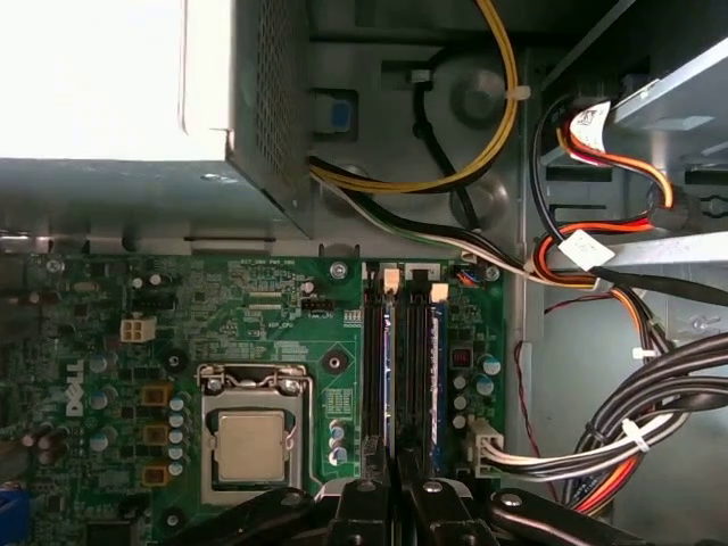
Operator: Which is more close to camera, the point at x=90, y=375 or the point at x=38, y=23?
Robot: Closer: the point at x=38, y=23
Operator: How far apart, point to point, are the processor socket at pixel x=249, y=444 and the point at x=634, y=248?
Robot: Close to 17.3cm.
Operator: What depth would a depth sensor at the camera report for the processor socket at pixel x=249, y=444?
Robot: About 20.6cm from the camera.
